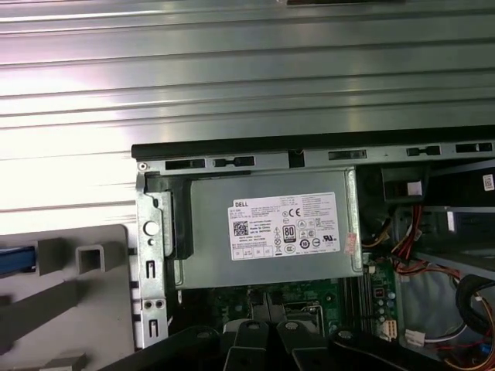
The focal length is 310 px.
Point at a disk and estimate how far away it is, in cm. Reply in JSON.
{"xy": [17, 259], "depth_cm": 29.8}
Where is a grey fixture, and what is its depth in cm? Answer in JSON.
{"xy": [101, 301], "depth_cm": 35.8}
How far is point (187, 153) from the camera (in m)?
0.21
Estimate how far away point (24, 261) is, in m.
0.31
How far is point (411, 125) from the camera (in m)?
0.38
